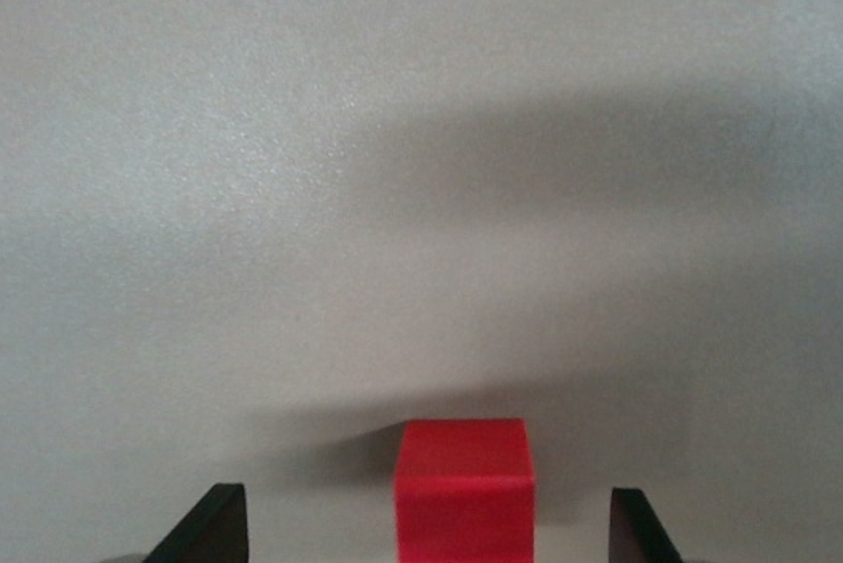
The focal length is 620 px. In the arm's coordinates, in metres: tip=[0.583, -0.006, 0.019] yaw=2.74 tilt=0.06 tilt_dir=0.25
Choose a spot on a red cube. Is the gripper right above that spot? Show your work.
Red cube: pixel (464, 506)
Going straight down, the gripper lands at: (429, 526)
Gap right in the image ≈ 0.010 m
Gap up in the image ≈ 0.016 m
Image right, in the arm's axes = (cos(yaw), sin(yaw)) = (cos(2.74), sin(2.74)) = (-0.920, 0.391)
Image up, in the arm's axes = (-sin(yaw), cos(yaw)) = (-0.391, -0.920)
Move = gap right * image right + gap up * image up = 0.010 * (-0.920, 0.391) + 0.016 * (-0.391, -0.920) = (-0.015, -0.011) m
Goal = tip + move = (0.583, -0.006) + (-0.015, -0.011) = (0.568, -0.017) m
Distance to move = sqrt((-0.015)^2 + (-0.011)^2) = 0.019 m
Lined up (within 0.02 m)? 0.019 < 0.02, so yes
